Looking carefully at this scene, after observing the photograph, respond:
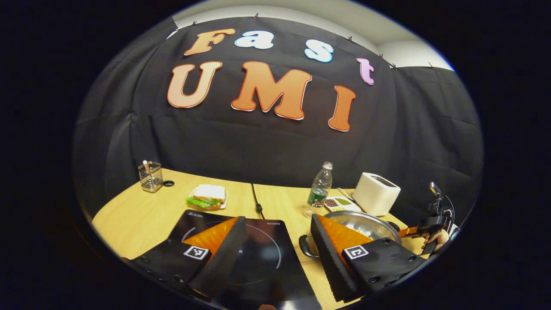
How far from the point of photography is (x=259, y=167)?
0.670 m

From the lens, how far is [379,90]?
0.621 m

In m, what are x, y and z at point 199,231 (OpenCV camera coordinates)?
(-0.169, 0.192, 0.228)

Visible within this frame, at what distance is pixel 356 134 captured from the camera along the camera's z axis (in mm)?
690

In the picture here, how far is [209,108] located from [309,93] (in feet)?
1.571

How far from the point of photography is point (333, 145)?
2.264ft

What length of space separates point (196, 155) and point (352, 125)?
2.811 feet

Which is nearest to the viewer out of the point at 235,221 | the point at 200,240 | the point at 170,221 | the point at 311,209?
the point at 200,240

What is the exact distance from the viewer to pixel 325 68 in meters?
0.554

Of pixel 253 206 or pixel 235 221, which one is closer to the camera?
pixel 235 221

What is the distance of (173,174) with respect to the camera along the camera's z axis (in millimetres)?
534

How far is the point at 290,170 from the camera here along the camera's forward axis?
0.696 m

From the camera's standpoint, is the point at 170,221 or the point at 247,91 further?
the point at 247,91

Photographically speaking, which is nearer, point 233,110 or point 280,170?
point 233,110

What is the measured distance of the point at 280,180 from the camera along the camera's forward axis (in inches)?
28.00

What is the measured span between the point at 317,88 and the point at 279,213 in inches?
25.65

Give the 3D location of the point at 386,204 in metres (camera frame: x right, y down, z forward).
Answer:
(0.454, 0.227, 0.387)

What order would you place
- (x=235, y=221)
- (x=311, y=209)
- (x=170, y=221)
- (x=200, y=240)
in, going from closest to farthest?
1. (x=200, y=240)
2. (x=235, y=221)
3. (x=170, y=221)
4. (x=311, y=209)

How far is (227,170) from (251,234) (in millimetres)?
454

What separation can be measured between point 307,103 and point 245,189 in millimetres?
528

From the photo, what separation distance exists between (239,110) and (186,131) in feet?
0.980

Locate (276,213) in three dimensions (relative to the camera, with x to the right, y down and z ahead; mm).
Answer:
(4, 226, 433)

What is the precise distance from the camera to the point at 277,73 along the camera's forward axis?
537 millimetres
